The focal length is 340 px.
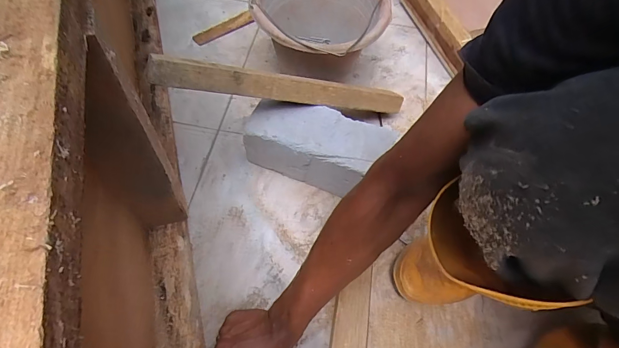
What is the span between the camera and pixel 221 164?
618 mm

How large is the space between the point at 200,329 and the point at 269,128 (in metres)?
0.30

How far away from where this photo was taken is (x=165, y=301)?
18.33 inches

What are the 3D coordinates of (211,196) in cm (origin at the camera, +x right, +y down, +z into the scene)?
(-17.1, 3.9, 58.6)

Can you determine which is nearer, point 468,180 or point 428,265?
point 468,180

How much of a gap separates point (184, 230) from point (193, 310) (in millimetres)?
119

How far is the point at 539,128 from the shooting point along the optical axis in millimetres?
175

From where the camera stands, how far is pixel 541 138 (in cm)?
17.3

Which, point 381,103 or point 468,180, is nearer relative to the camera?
point 468,180

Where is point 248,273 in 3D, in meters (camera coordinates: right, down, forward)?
(-0.096, 0.156, 0.530)

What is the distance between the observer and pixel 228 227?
0.56 metres

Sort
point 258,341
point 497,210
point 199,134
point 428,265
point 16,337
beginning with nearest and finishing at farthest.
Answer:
point 16,337
point 497,210
point 258,341
point 428,265
point 199,134

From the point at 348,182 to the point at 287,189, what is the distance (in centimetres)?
11.9

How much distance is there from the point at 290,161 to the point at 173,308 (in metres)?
0.28

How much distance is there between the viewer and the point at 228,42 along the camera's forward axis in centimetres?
77.1

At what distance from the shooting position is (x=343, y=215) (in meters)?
0.38

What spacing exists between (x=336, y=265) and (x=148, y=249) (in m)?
0.28

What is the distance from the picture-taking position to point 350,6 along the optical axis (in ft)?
2.31

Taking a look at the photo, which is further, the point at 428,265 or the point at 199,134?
the point at 199,134

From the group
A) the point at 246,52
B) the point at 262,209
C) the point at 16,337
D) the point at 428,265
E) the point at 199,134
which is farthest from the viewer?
the point at 246,52

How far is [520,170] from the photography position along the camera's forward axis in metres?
0.18

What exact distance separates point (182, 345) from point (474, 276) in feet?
1.22

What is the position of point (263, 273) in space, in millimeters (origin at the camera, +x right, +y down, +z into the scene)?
(-72, 156, 530)
